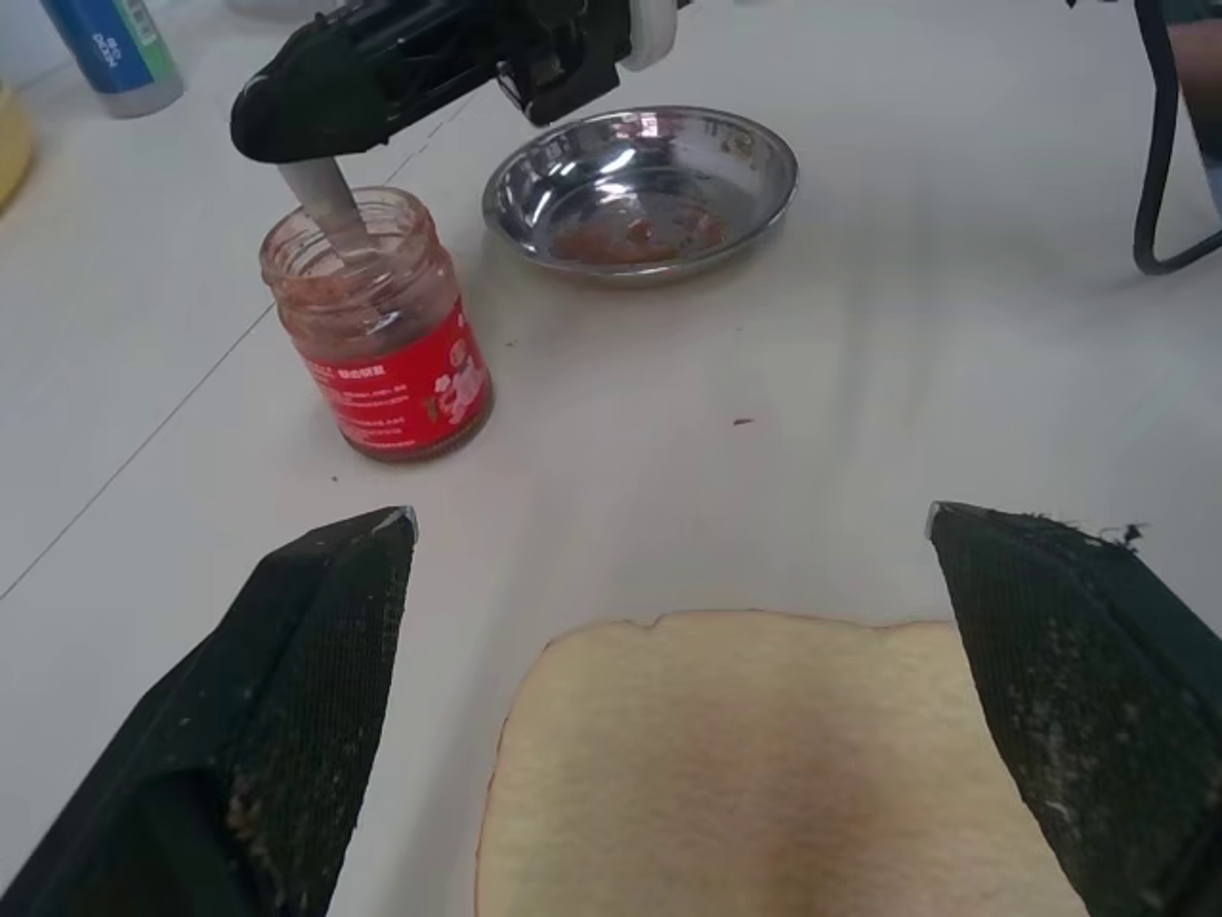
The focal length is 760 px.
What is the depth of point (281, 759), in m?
0.063
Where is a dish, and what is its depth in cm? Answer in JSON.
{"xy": [638, 190], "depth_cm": 36.3}
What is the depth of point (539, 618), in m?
0.223
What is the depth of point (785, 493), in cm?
24.2
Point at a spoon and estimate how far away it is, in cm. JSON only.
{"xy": [327, 197], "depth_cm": 21.5}
